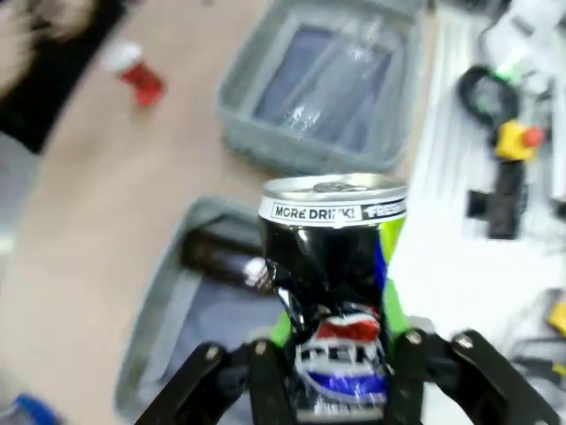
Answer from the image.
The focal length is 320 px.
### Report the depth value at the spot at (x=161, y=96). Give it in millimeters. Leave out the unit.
469

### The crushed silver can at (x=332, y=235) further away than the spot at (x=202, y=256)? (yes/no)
No.

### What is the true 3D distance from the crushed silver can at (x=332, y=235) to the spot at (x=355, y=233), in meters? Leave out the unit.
0.008

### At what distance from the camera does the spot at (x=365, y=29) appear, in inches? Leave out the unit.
17.5

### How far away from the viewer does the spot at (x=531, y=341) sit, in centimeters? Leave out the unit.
47.0

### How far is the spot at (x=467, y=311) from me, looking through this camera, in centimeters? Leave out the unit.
50.7

